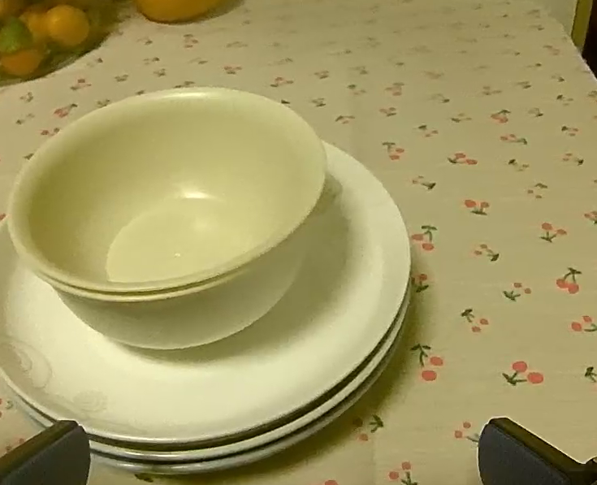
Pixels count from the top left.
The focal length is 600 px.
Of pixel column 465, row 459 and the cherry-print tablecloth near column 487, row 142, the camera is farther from the cherry-print tablecloth near column 487, row 142.
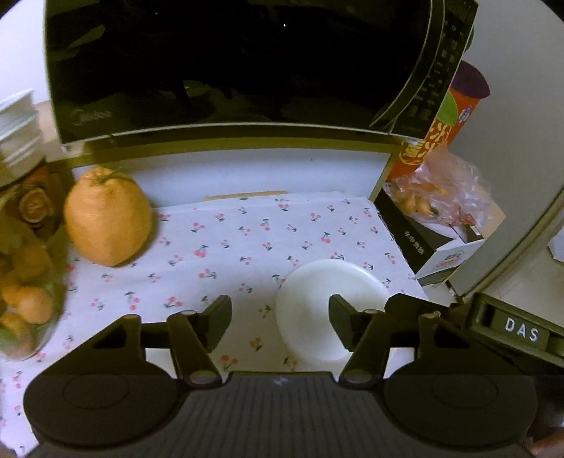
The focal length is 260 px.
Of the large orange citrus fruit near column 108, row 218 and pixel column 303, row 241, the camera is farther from pixel column 303, row 241.
